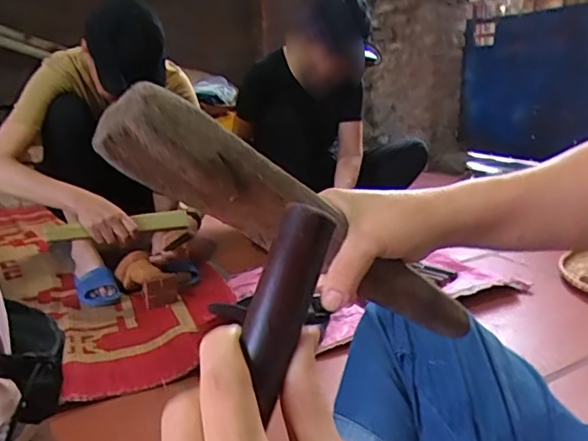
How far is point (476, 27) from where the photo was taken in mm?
2562

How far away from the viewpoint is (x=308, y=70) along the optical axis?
1.422 m

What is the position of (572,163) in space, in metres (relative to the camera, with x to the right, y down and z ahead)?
(0.205, -0.042, 0.401)

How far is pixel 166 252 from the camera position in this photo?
125.2 cm

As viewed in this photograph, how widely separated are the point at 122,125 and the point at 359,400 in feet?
1.272

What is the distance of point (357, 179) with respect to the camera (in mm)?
1622

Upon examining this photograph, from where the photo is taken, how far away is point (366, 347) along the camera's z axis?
55.9 centimetres

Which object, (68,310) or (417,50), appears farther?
(417,50)

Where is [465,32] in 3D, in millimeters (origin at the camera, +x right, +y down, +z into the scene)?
(817, -897, 2583)

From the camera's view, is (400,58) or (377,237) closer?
(377,237)

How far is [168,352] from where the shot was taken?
1.021 metres

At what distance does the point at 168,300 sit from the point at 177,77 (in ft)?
1.679

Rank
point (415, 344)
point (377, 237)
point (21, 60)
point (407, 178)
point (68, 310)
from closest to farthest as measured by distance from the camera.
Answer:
point (377, 237) < point (415, 344) < point (68, 310) < point (407, 178) < point (21, 60)

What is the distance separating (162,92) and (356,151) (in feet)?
4.670

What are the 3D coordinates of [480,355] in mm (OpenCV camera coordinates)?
(180, 130, 525)

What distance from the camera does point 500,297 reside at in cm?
122.9

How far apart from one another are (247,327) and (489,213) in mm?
219

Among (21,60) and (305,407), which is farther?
(21,60)

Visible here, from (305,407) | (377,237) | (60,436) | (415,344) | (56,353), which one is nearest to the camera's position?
(305,407)

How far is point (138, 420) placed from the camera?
0.862 m

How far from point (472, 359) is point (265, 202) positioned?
1.036 feet

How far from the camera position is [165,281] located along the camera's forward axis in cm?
121.3

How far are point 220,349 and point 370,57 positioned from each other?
4.149ft
